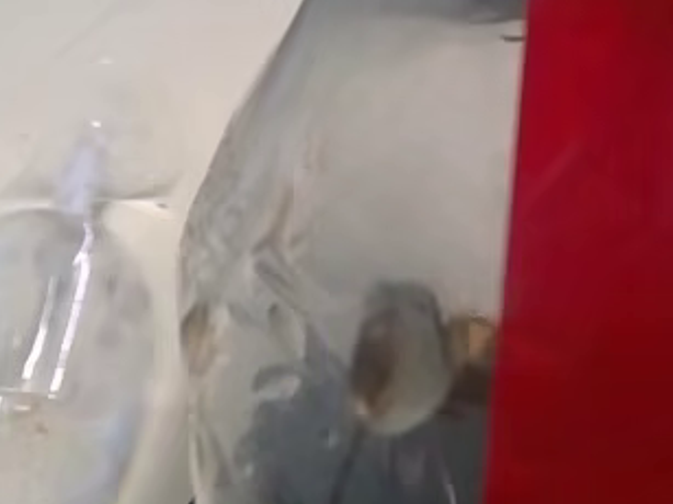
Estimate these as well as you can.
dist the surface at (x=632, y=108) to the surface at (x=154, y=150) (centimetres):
36.5
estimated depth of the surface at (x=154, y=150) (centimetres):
41.1
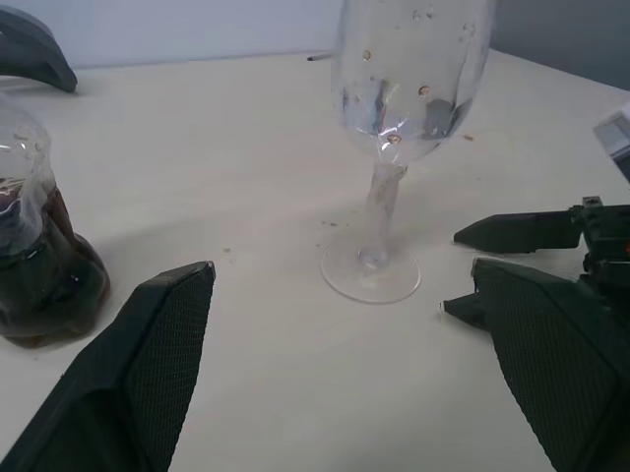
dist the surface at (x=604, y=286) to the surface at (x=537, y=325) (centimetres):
15.6
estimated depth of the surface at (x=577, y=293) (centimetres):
7.4
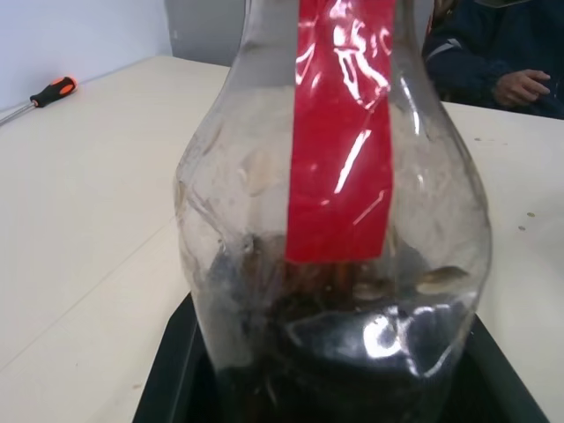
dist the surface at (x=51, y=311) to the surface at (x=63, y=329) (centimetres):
2.1
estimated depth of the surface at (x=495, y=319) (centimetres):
24.1
